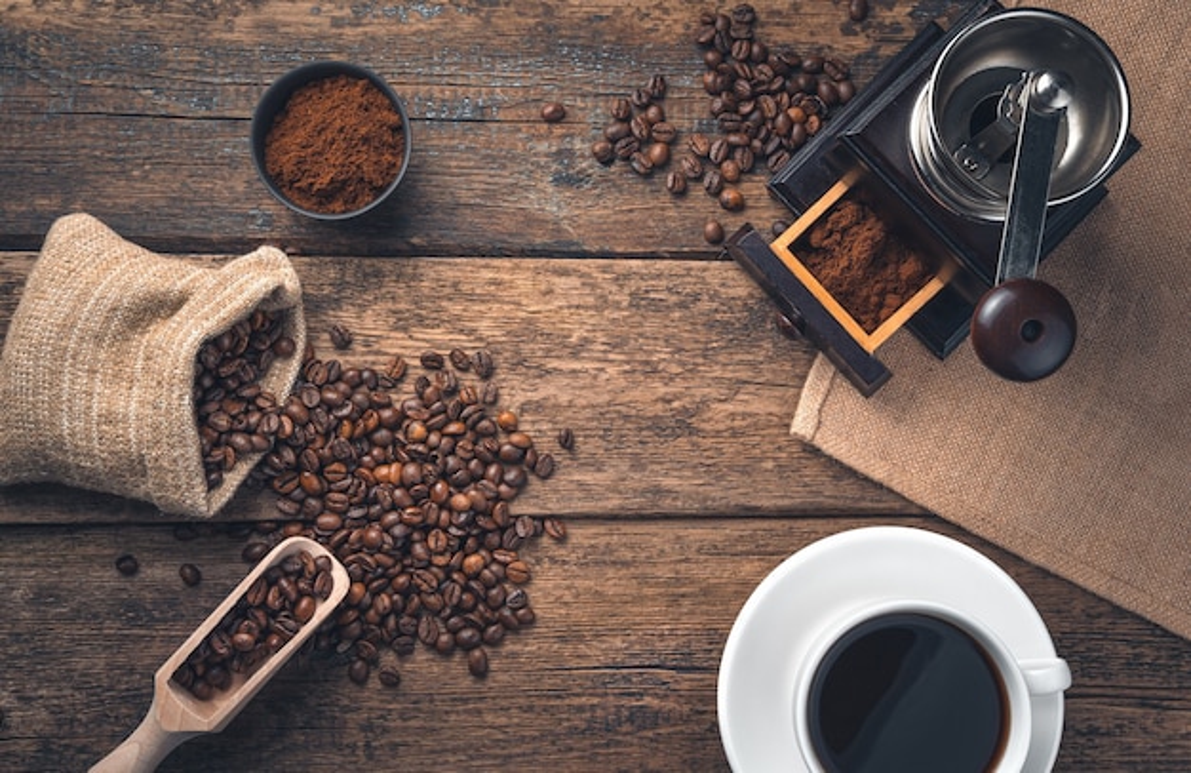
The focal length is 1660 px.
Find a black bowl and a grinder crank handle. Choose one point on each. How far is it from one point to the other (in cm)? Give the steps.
Black bowl: at (282, 99), depth: about 72.7 cm
Grinder crank handle: at (1018, 297), depth: about 62.3 cm
Offset across the image: about 30.9 cm
Depth offset = 72.7 - 62.3 = 10.4 cm
Total distance = sqrt(offset across the image^2 + depth offset^2) = sqrt(30.9^2 + 10.4^2) = 32.6 cm
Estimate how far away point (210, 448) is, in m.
0.726
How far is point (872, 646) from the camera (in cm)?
64.5
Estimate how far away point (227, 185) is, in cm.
75.6
